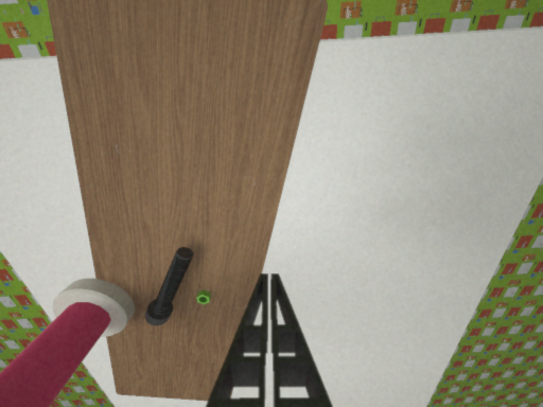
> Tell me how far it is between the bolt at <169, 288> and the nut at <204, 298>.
approx. 5.7 cm
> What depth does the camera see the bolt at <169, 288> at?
approx. 24.0 cm
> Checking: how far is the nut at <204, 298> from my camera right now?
approx. 27.9 cm
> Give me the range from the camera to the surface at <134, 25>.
approx. 16.0 cm
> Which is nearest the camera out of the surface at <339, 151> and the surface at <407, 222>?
the surface at <339, 151>
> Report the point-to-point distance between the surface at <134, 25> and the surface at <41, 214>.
approx. 22.1 cm
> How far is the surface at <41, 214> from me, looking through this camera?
approx. 22.4 cm
